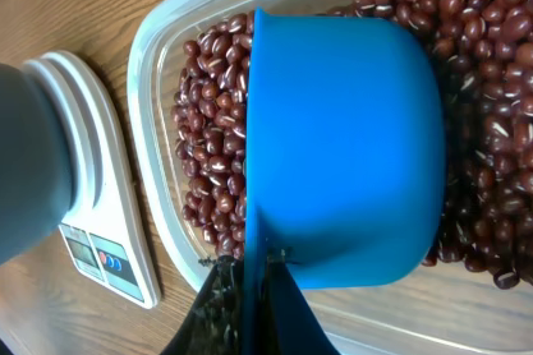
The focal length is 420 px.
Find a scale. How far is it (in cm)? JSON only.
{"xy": [101, 225], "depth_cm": 34.6}
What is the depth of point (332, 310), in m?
0.21
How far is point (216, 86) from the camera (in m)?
0.14
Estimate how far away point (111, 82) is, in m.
0.33
